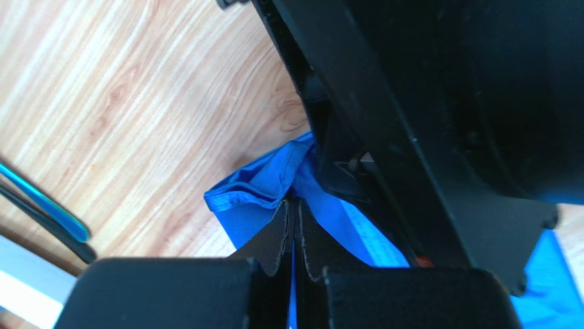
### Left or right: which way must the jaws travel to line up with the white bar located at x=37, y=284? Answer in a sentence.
To grasp the white bar located at x=37, y=284, the jaws have to slide left.

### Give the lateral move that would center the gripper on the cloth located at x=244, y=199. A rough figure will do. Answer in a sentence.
Compared with the fingertips, the cloth located at x=244, y=199 sits off to the side by 1 in left.

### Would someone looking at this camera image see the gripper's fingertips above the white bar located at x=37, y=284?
Yes.

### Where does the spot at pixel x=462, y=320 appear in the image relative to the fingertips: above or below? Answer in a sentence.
The spot at pixel x=462, y=320 appears below the fingertips in the image.

